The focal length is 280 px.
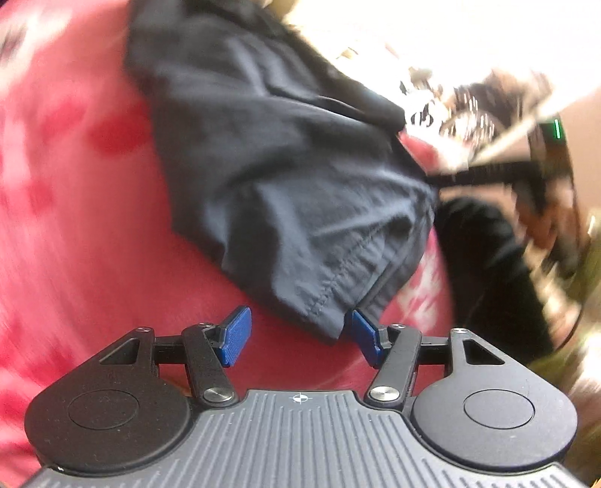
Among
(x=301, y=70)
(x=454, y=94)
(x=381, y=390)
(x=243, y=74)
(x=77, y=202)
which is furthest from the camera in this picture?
(x=454, y=94)

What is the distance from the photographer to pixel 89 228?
0.130m

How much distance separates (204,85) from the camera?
0.171 m

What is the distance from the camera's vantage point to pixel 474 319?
0.266m

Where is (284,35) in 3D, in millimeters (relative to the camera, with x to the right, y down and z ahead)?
(-26, -245, 258)

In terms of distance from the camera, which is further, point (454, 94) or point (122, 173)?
point (454, 94)

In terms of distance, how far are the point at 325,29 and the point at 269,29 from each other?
2.061 meters

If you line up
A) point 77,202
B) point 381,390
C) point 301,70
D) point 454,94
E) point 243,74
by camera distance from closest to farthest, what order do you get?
point 381,390 → point 77,202 → point 243,74 → point 301,70 → point 454,94

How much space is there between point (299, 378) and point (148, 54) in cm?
27.1

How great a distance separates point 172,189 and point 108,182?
4.8 centimetres

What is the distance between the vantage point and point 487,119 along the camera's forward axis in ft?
4.322

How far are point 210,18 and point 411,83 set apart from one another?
6.389 ft

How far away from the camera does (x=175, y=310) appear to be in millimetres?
139

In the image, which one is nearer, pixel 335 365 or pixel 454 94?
pixel 335 365

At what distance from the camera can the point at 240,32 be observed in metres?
0.217

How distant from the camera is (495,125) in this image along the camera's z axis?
1.280m

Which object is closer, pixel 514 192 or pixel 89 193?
pixel 89 193

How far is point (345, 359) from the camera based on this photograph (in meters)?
0.172

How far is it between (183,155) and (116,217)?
0.057 m

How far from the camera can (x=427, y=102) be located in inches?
66.84

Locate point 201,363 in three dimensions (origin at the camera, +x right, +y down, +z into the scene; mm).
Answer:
(-31, 34, 72)

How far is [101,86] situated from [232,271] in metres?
0.195

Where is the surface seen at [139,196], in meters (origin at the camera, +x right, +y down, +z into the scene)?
(-0.105, -0.031, 0.151)
